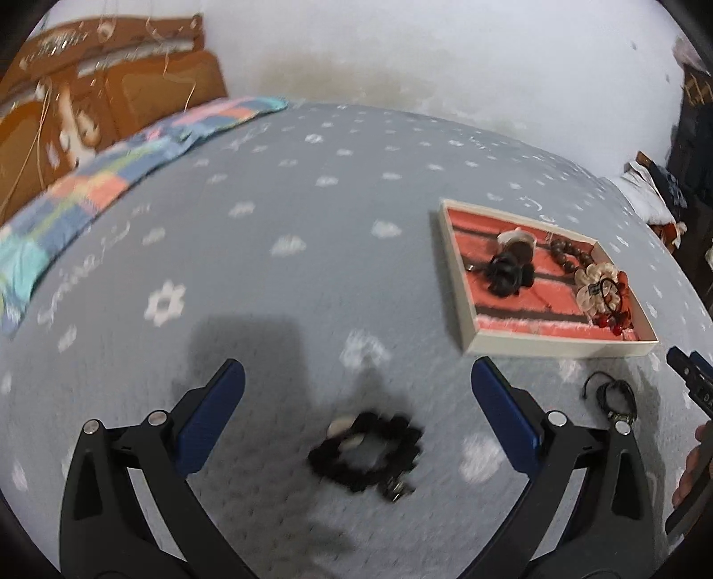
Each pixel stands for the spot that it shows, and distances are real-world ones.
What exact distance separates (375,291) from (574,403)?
9.34 inches

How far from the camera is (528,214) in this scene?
46.5cm

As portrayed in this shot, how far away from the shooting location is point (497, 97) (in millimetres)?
1003

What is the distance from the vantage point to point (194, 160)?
531 millimetres

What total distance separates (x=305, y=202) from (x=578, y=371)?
42.1 centimetres

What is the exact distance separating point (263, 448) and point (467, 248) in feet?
1.067

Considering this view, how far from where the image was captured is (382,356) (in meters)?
0.222

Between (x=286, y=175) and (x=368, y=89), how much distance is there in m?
0.992

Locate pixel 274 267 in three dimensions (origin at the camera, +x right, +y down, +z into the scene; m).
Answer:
(-0.088, -0.019, 0.288)

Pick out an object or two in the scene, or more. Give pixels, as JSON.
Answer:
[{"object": "black beaded bracelet", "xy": [366, 454]}, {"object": "patchwork quilt", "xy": [89, 187]}]

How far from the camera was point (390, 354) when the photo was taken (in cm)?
22.4

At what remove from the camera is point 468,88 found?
39.72 inches

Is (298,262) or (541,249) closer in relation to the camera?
(298,262)

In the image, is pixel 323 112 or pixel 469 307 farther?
pixel 323 112

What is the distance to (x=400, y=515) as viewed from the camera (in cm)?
12.7

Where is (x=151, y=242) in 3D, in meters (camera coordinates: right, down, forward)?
(-0.283, -0.058, 0.303)

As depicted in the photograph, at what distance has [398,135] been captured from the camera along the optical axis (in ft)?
2.500

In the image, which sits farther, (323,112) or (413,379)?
(323,112)
